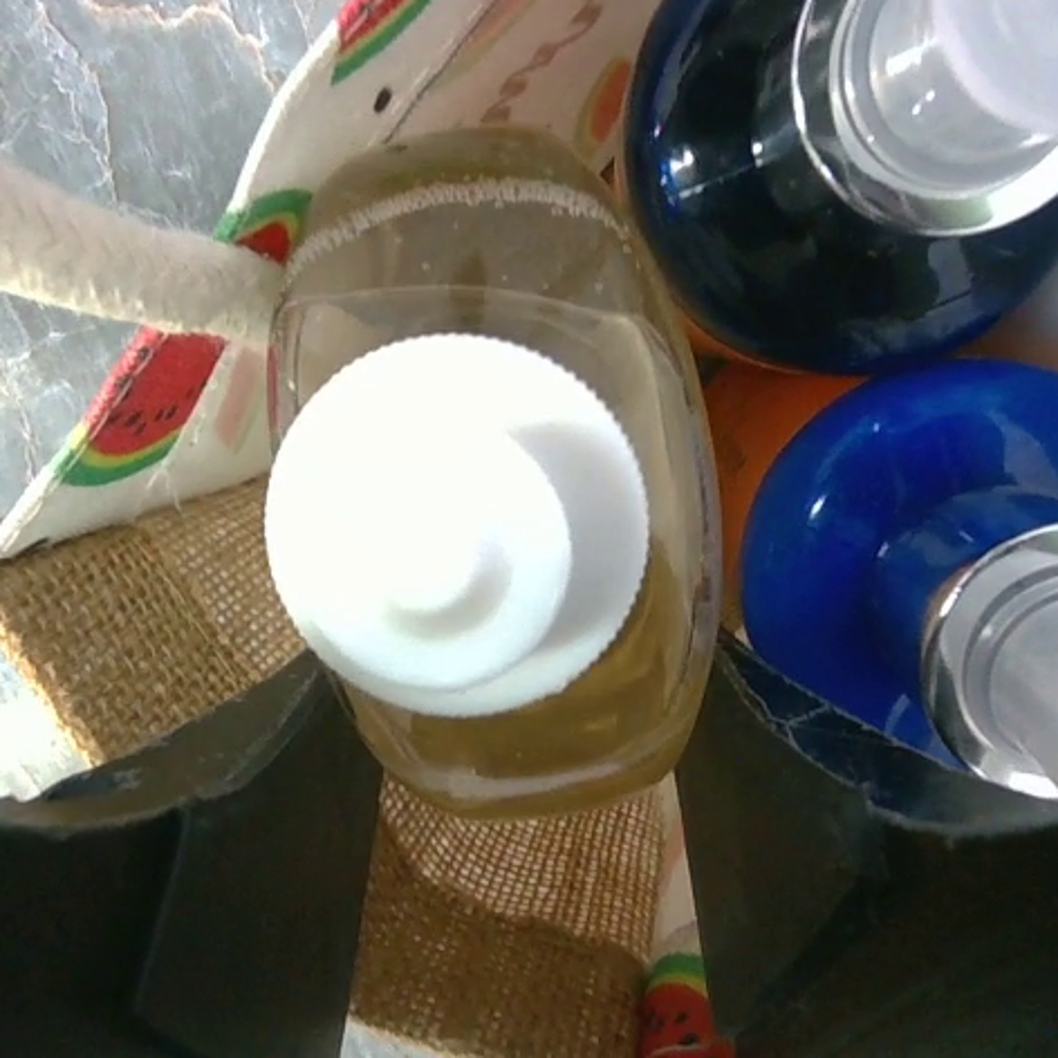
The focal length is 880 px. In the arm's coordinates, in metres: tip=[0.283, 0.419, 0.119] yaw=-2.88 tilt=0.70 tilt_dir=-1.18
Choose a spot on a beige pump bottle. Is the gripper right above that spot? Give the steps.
Beige pump bottle: pixel (476, 545)
Spot straight below the gripper: (527, 623)
Gap right in the picture ≈ 0.004 m
Gap up in the picture ≈ 0.029 m
Picture right, in the arm's axes = (cos(yaw), sin(yaw)) = (cos(-2.88), sin(-2.88)) = (-0.966, -0.259)
Picture up, in the arm's axes = (-sin(yaw), cos(yaw)) = (0.259, -0.966)
Move = gap right · picture right + gap up · picture up = 0.004 · (-0.966, -0.259) + 0.029 · (0.259, -0.966) = (0.004, -0.029) m
New position = tip + move = (0.283, 0.419) + (0.004, -0.029) = (0.287, 0.390) m
Distance to move = √(0.004² + (-0.029)²) = 0.029 m
Lined up (within 0.02 m)? 0.029 ≥ 0.02, so no
